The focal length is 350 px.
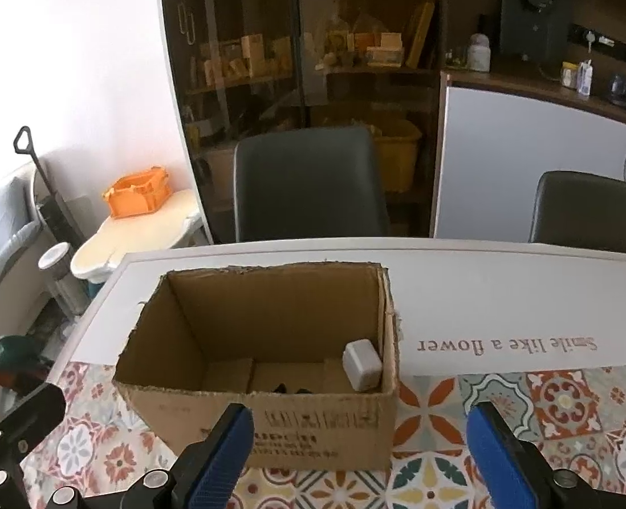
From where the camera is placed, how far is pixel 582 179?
1.794ft

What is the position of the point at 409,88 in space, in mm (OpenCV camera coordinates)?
(295, -564, 1052)

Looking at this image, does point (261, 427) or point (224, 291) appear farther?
point (224, 291)

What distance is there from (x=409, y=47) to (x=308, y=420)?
1106mm

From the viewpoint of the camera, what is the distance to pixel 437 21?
2.708 feet

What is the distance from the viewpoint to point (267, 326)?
396 millimetres

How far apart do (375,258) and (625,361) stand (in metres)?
0.44

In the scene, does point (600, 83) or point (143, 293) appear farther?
point (600, 83)

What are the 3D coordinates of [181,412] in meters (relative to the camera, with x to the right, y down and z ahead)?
(-0.112, 0.123, 0.253)

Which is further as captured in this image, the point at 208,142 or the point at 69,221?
the point at 69,221

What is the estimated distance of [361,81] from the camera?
1.06 m

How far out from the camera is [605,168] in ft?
2.71

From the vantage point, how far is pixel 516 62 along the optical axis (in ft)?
3.28

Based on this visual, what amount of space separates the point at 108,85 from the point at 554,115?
5.929ft

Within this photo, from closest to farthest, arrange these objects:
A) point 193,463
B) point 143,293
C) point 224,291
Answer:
point 193,463 → point 224,291 → point 143,293

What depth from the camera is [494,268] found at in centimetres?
53.8

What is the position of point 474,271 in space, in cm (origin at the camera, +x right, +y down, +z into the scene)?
(26.3, 2.2, 53.6)

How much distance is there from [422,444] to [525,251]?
43.0 centimetres

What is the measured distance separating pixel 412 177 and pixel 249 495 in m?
1.13

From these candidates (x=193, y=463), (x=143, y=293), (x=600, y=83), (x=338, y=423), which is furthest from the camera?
(x=600, y=83)

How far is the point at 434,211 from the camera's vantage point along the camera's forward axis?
43.22 inches

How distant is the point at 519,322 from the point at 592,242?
33.8cm

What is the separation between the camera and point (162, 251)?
0.70 metres
